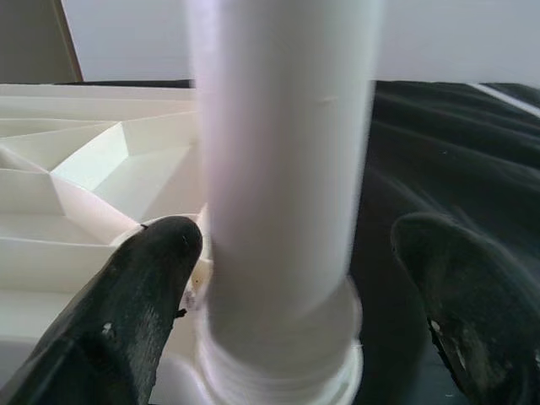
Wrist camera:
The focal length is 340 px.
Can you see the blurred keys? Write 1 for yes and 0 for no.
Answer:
0
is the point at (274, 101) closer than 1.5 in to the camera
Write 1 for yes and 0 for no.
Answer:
0
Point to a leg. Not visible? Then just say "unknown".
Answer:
(283, 169)
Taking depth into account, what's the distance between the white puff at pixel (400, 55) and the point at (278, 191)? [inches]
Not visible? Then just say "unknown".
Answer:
unknown
